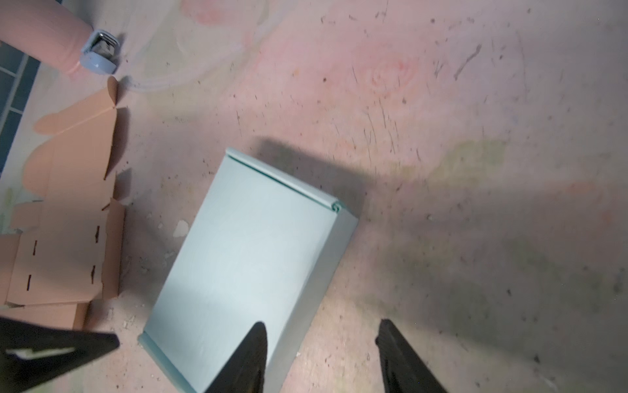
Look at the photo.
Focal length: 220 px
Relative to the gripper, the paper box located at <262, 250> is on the left.
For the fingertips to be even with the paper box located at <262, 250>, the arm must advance 58 millimeters.
